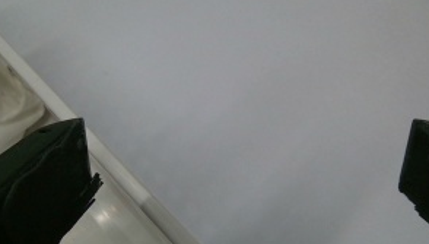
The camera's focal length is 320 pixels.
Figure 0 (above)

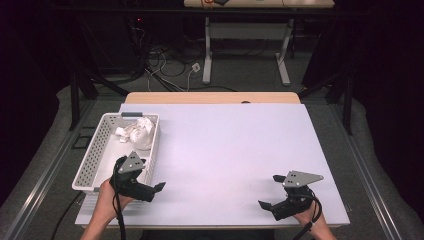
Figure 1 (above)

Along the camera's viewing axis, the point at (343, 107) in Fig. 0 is two hundred sixteen millimetres out.
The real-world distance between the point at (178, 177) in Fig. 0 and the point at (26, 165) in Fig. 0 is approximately one hundred thirty-four millimetres.
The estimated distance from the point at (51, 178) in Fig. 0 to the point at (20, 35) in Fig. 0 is two hundred fifty-two millimetres.
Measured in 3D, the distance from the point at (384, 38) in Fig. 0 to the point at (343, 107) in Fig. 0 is seventy-eight millimetres.
